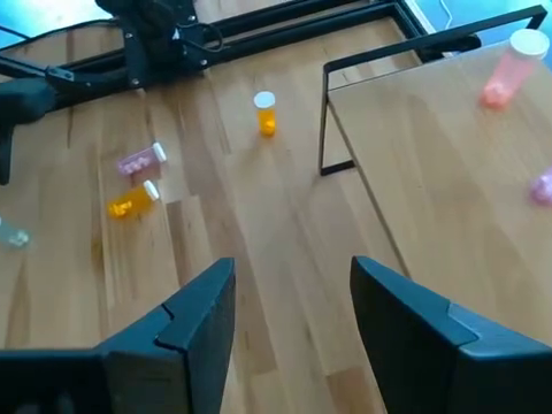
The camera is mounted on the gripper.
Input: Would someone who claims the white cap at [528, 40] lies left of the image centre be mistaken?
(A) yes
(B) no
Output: (A) yes
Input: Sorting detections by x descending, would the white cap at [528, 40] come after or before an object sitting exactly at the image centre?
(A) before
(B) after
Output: (A) before
